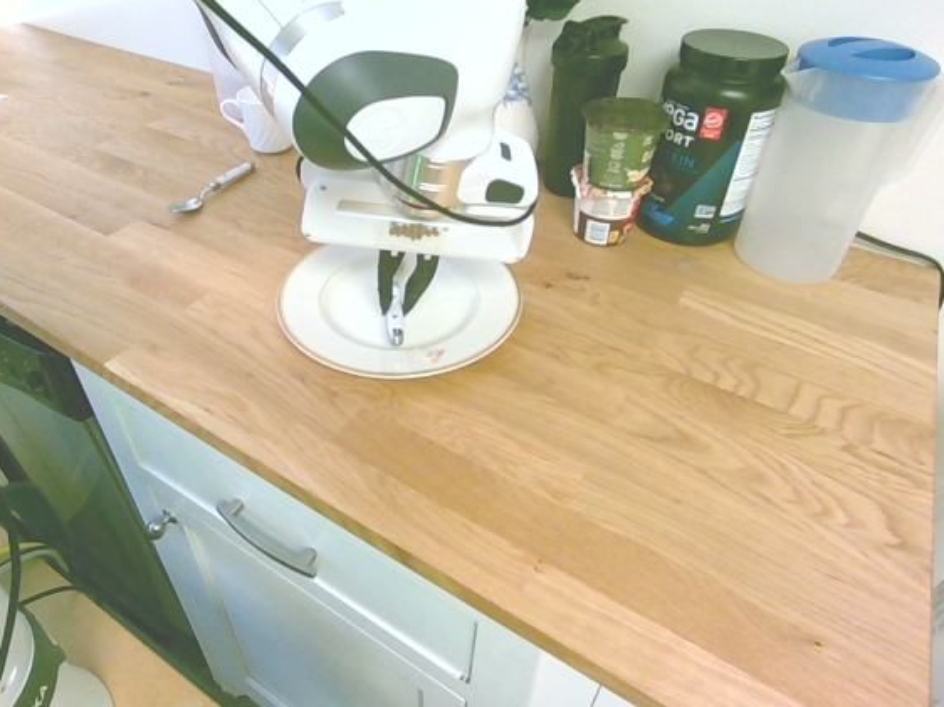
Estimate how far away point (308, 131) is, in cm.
39.1
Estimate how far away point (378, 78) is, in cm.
37.7
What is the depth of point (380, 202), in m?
0.541
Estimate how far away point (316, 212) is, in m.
0.547
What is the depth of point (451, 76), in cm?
40.5
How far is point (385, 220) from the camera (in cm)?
55.3
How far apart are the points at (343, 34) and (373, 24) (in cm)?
1.9
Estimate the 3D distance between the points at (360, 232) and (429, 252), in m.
0.063
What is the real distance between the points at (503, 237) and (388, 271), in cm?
11.1
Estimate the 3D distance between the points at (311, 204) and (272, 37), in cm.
16.3
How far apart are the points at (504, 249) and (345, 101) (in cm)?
24.0
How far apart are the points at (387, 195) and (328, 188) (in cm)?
4.7
